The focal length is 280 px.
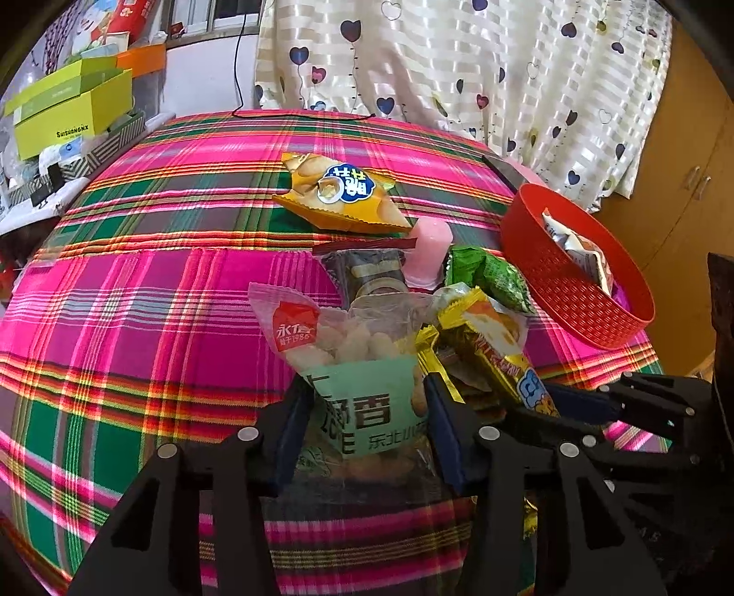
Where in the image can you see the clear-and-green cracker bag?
(353, 366)

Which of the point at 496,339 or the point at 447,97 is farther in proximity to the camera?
the point at 447,97

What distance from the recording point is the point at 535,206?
30.9 centimetres

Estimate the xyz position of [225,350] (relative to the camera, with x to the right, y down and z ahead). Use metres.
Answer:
(-0.078, 0.023, 0.143)

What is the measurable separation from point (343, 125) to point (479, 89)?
46.1 centimetres

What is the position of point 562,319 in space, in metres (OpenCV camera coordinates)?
(0.173, 0.010, 0.204)

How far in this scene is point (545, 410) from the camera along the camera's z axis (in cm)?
11.9

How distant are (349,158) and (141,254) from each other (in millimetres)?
271

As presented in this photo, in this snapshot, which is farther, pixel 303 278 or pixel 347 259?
pixel 303 278

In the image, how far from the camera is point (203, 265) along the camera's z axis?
0.176 metres

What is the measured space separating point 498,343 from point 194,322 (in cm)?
17.2

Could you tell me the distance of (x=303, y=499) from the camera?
10.4cm

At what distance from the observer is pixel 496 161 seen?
472mm

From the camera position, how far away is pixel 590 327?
0.189 meters

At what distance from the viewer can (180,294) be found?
0.518ft

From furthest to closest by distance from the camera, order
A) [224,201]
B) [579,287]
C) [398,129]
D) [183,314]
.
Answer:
[398,129]
[224,201]
[579,287]
[183,314]

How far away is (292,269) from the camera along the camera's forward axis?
0.620 feet

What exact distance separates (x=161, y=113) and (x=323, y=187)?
771mm
